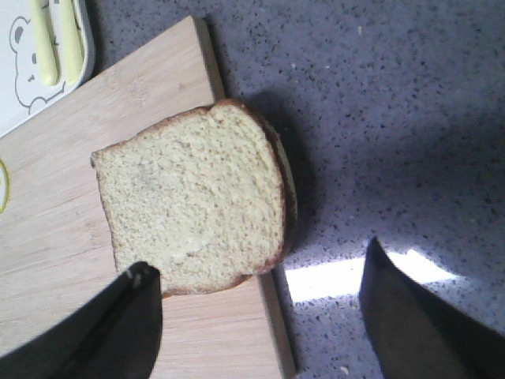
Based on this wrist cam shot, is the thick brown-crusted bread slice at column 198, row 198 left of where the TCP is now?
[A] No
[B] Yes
[B]

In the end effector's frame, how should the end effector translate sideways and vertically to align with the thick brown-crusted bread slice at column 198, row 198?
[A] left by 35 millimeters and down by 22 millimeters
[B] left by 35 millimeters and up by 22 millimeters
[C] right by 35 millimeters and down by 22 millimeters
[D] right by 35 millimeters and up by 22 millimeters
[A]

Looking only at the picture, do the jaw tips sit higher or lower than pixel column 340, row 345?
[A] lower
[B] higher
[B]

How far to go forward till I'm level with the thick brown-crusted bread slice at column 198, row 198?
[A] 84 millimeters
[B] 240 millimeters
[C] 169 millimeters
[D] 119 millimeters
[D]

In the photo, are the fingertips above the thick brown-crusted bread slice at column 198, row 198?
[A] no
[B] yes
[A]

